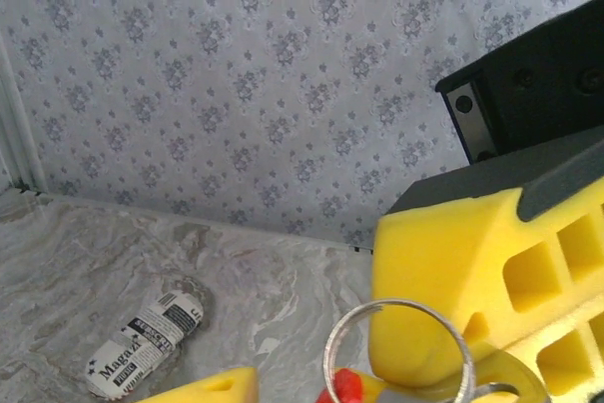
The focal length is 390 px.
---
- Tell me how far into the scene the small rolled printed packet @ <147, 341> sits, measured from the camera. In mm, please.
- Approx. 454 millimetres
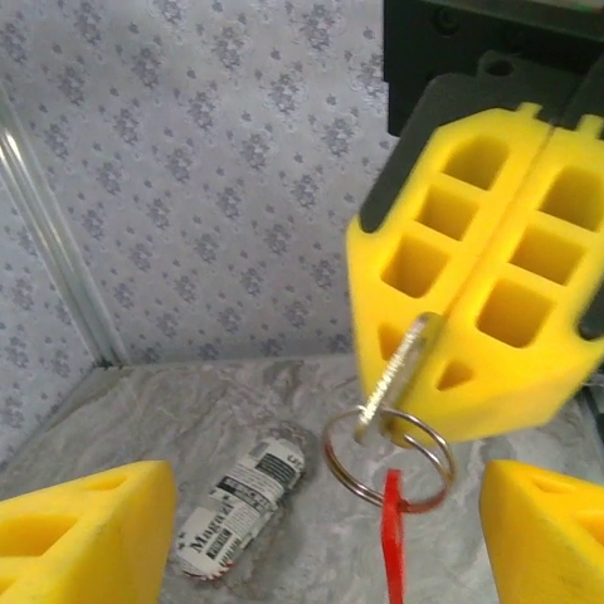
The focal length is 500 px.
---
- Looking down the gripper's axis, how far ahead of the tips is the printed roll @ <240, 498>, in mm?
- Approx. 280 millimetres
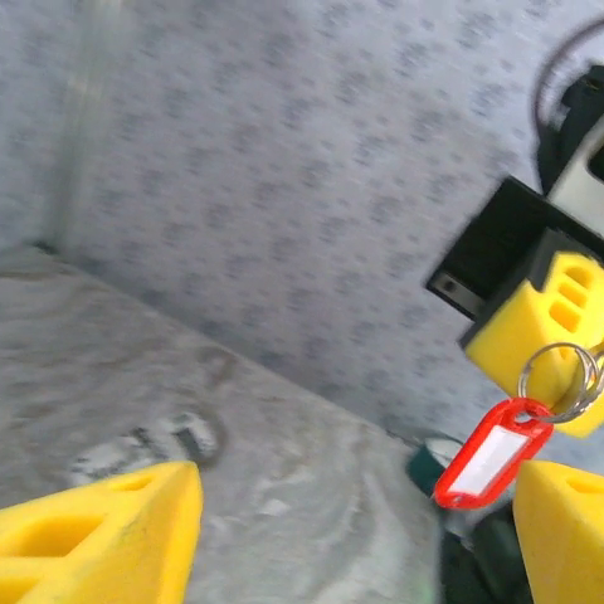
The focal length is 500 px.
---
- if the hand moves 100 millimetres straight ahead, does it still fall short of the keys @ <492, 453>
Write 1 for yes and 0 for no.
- 0
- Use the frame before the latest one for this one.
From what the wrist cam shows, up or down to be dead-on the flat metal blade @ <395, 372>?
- Up
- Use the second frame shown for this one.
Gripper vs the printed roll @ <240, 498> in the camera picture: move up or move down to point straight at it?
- Down
